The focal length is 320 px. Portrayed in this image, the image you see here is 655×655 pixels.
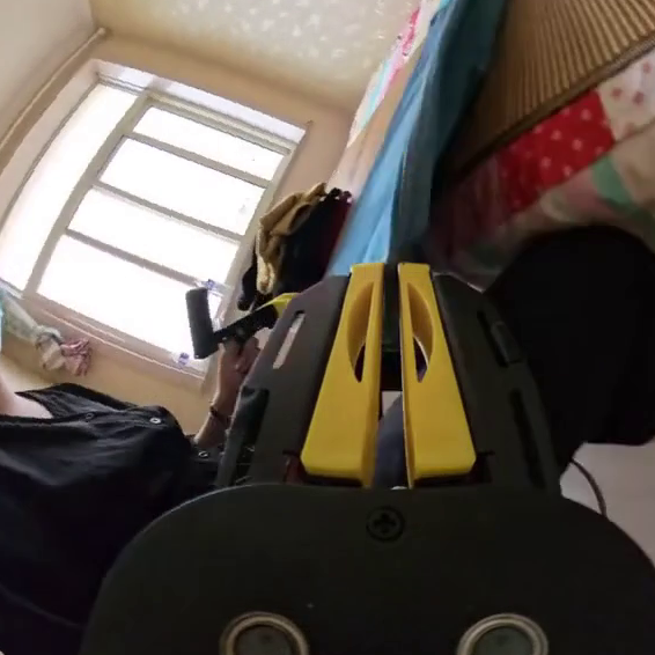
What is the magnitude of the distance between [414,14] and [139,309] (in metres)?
2.306

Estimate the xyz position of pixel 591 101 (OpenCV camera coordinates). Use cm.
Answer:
(17.4, -14.7, 13.1)

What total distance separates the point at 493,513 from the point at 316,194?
0.920 metres

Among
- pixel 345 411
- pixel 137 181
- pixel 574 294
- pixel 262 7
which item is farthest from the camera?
pixel 137 181

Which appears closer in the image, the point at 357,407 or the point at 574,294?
the point at 357,407

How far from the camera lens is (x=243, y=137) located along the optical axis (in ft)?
7.011

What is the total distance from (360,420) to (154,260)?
222.1cm

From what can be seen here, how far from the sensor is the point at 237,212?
2090 millimetres

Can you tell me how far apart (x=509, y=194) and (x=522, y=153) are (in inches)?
1.46

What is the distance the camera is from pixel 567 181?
16.9 centimetres

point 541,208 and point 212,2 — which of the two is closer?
point 541,208

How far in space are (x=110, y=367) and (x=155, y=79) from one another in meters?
2.026

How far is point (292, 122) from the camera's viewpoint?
199.1 centimetres

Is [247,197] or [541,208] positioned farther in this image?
[247,197]

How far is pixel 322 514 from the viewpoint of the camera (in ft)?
0.171

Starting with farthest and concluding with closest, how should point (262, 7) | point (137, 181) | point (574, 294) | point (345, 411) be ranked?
point (137, 181)
point (262, 7)
point (574, 294)
point (345, 411)

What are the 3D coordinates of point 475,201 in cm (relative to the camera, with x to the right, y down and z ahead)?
(13.7, -11.6, 26.6)

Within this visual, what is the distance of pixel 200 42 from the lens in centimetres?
168.0

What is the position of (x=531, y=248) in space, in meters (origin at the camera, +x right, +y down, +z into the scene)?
(0.171, -0.063, 0.229)

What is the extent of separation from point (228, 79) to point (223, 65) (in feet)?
0.486

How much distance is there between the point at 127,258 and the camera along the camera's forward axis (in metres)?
1.880

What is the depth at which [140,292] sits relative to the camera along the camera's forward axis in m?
1.902

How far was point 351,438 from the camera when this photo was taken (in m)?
0.069
